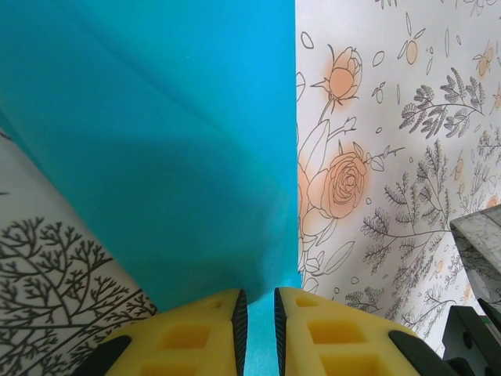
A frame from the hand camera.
Q: Determine the lateral and vertical displacement of the end effector required to align it with the part-folded teal paper sheet at (x=156, y=157) in the tool frame. Tell me briefly.
A: 2.3 centimetres left and 4.8 centimetres up, then it's aligned.
